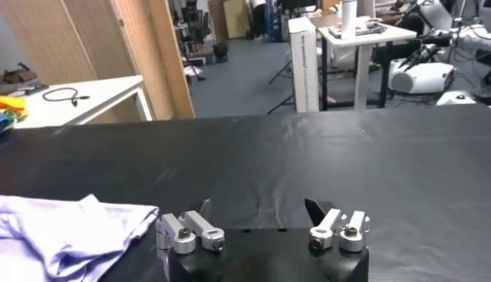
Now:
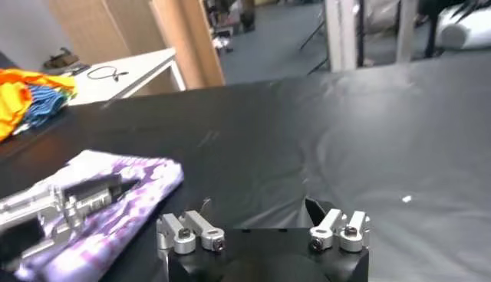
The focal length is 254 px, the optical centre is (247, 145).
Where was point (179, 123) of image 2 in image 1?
[136, 157]
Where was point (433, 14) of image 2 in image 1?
[384, 63]
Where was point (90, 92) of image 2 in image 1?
[43, 115]
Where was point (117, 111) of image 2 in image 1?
[70, 138]
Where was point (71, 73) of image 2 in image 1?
[24, 93]
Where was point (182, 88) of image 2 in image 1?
[149, 117]
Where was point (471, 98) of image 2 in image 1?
[414, 147]
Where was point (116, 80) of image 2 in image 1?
[74, 104]
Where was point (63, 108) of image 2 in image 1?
[6, 131]
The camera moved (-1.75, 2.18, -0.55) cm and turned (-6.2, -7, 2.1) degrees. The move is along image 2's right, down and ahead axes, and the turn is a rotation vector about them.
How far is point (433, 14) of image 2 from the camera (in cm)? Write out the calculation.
Same point in image 1: (384, 63)
Lens distortion: small
Without the rotation = (384, 63) rotated by (6.2, 7, -2.1) degrees = (431, 17)
Disparity in y = 17 - 14 = 3 px, too small to triangulate
Depth by eye: about 181.6 cm
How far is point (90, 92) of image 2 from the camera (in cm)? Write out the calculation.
Same point in image 1: (43, 115)
Lens distortion: small
Without the rotation = (43, 115) rotated by (6.2, 7, -2.1) degrees = (86, 97)
Disparity in y = 97 - 92 = 5 px, too small to triangulate
Depth by eye: about 101.7 cm
